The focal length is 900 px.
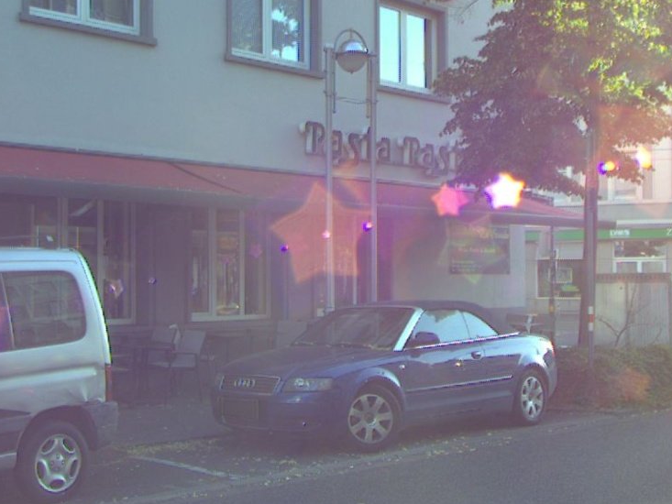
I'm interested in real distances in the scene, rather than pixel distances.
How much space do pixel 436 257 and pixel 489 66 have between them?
14.0 ft

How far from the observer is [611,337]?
607 inches

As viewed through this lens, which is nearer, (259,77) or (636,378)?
(636,378)

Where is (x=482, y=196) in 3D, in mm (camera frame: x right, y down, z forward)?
(2474, -915, 16302)

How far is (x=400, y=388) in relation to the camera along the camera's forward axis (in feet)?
28.9

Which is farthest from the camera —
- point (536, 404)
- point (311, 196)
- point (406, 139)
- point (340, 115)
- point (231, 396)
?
point (406, 139)

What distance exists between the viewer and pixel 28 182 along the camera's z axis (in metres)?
8.79

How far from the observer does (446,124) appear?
14934 millimetres

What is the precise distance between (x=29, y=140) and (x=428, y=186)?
24.6ft

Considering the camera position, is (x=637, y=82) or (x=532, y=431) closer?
(x=532, y=431)

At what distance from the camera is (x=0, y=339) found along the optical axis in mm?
5888

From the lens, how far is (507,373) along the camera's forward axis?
1017 cm

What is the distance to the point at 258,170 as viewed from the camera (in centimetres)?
1326

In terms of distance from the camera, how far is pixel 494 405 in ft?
33.1

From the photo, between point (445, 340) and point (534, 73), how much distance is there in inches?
208

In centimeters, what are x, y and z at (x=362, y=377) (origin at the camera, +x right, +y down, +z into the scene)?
(22, 111, 848)

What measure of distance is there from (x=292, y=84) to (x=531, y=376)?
6.11m

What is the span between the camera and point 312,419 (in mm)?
8142

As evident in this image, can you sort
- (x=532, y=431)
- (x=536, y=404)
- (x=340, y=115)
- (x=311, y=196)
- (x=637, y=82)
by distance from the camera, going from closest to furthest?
(x=532, y=431), (x=536, y=404), (x=311, y=196), (x=637, y=82), (x=340, y=115)

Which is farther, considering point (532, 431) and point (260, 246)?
point (260, 246)

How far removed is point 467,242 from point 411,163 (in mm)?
2164

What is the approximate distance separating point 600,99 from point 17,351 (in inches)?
414

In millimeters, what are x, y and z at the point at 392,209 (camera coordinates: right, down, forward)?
(759, -582, 13097)
